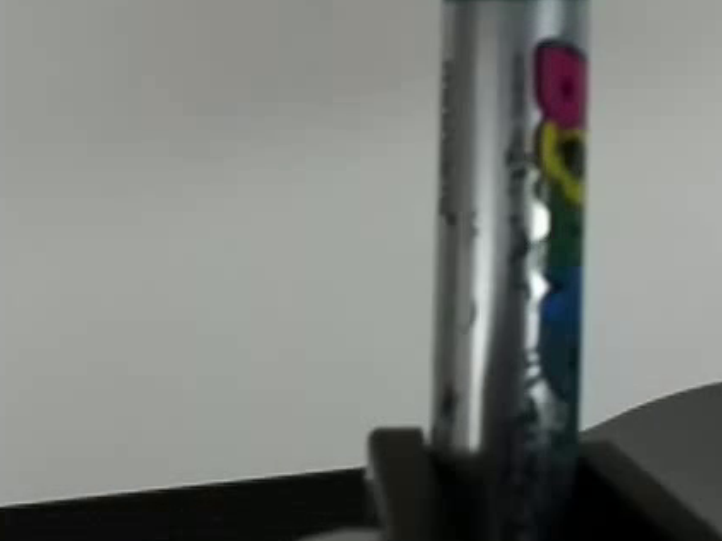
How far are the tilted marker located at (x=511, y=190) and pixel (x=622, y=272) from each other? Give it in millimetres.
Approximately 285 mm.
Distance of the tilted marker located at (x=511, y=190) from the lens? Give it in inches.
Approximately 5.9 in.
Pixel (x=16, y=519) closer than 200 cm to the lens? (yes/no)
Yes.
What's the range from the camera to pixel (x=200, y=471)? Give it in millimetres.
Approximately 515 mm.
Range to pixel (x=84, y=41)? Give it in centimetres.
Approximately 36.2 cm.
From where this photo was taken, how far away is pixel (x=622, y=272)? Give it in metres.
Approximately 0.428 m.
